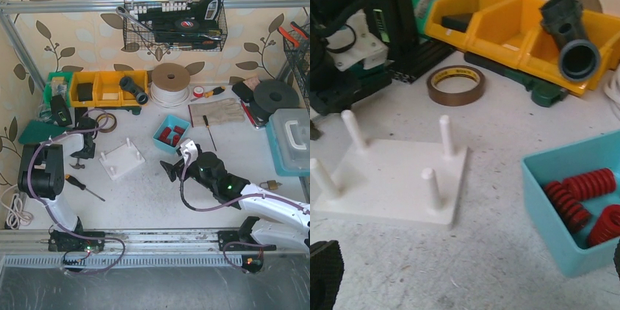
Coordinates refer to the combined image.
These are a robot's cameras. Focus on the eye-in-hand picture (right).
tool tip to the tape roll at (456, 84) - 0.434 metres
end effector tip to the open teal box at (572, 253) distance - 0.156 metres
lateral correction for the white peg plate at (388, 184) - left
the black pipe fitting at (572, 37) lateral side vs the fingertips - right
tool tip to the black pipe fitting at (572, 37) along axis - 0.369 metres
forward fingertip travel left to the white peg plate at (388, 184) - 0.213 metres
